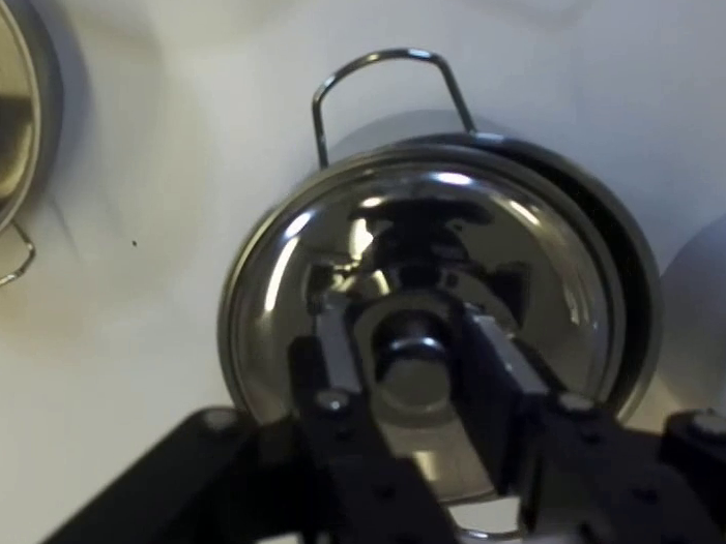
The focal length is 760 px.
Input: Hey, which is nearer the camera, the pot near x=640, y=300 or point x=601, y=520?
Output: point x=601, y=520
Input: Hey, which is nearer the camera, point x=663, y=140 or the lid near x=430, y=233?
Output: lid near x=430, y=233
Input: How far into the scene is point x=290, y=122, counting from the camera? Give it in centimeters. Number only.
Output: 23.5
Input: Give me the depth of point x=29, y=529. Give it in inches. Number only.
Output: 11.4
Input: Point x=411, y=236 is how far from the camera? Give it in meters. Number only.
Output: 0.181
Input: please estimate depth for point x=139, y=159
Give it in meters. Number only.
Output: 0.238
